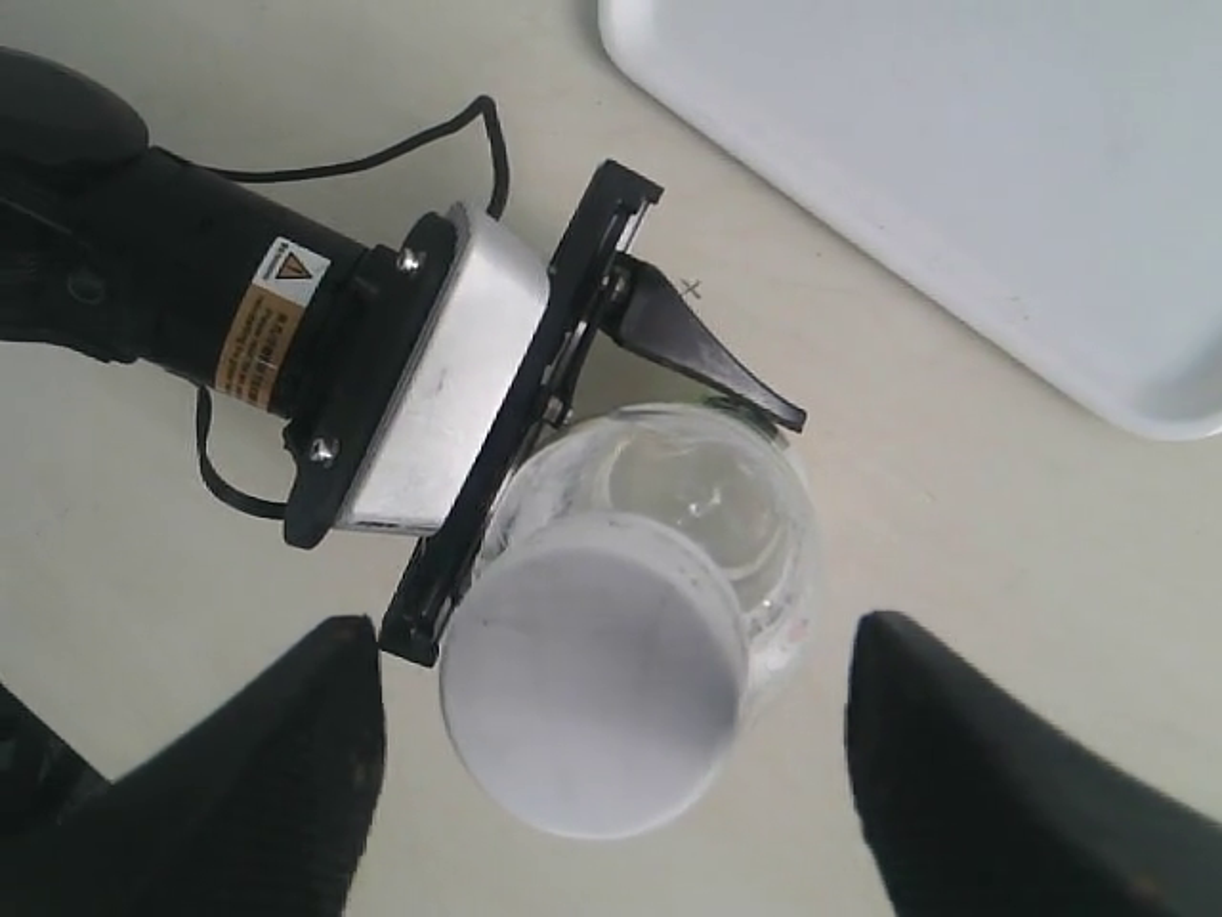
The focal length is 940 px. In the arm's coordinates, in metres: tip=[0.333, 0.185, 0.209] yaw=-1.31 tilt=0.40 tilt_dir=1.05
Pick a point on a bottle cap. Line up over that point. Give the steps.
Bottle cap: at (590, 698)
Going straight down, the gripper lands at: (621, 687)
Gap right in the image ≈ -0.003 m
Gap up in the image ≈ 0.000 m
Image right, in the arm's axes = (cos(yaw), sin(yaw)) = (cos(-1.31), sin(-1.31)) = (0.258, -0.966)
Image up, in the arm's axes = (-sin(yaw), cos(yaw)) = (0.966, 0.258)
Move = gap right × image right + gap up × image up = -0.003 × (0.258, -0.966) + 0.000 × (0.966, 0.258) = (-0.001, 0.003) m
Target = tip + move = (0.333, 0.185) + (-0.001, 0.003) = (0.332, 0.188) m
Length of the move = √((-0.001)² + 0.003²) = 0.003 m
Lined up already (within 0.02 m)? 0.003 < 0.02, so yes
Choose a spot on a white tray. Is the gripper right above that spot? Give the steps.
White tray: at (995, 191)
Going straight down, the gripper lands at: (621, 687)
Gap right in the image ≈ 0.066 m
Gap up in the image ≈ 0.099 m
Image right, in the arm's axes = (cos(yaw), sin(yaw)) = (cos(-1.31), sin(-1.31)) = (0.258, -0.966)
Image up, in the arm's axes = (-sin(yaw), cos(yaw)) = (0.966, 0.258)
Move = gap right × image right + gap up × image up = 0.066 × (0.258, -0.966) + 0.099 × (0.966, 0.258) = (0.113, -0.038) m
Target = tip + move = (0.333, 0.185) + (0.113, -0.038) = (0.446, 0.147) m
Length of the move = √(0.113² + (-0.038)²) = 0.119 m
Lined up (within 0.02 m)? 0.119 ≥ 0.02, so no
